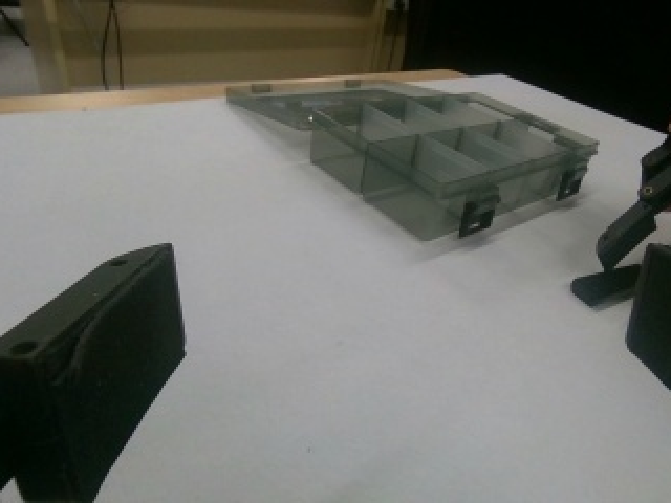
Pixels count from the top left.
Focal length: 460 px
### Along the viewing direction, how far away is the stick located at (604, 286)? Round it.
25 centimetres

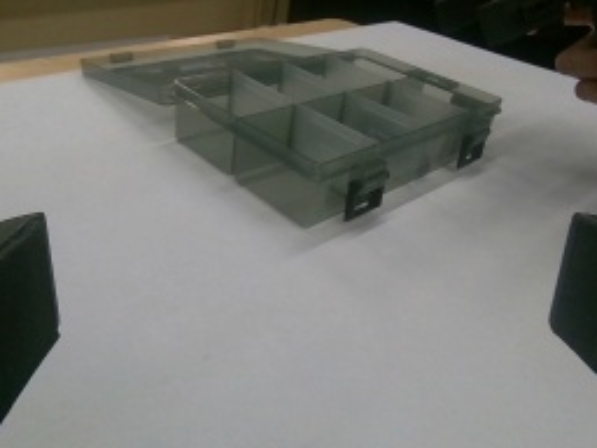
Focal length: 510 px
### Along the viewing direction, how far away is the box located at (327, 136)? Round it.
30 centimetres

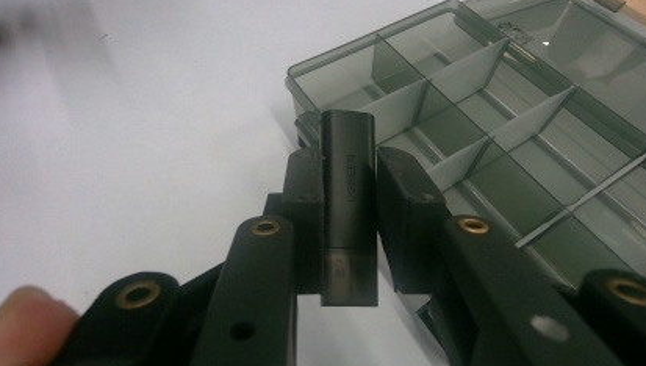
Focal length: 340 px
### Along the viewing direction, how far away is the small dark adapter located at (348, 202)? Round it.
10 centimetres

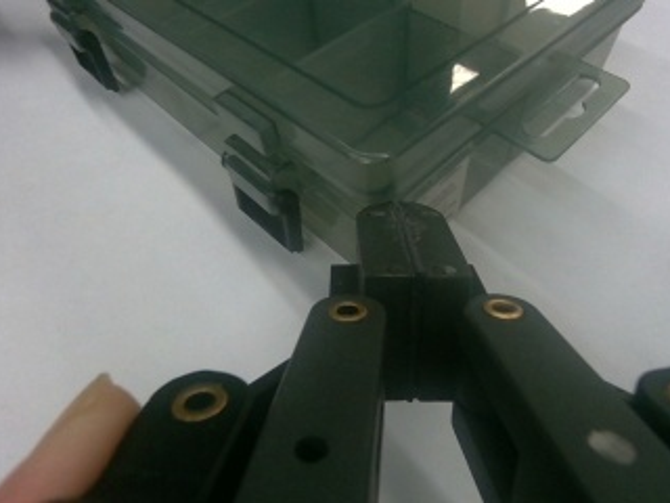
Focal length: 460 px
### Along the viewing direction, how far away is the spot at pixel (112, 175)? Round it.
16 centimetres

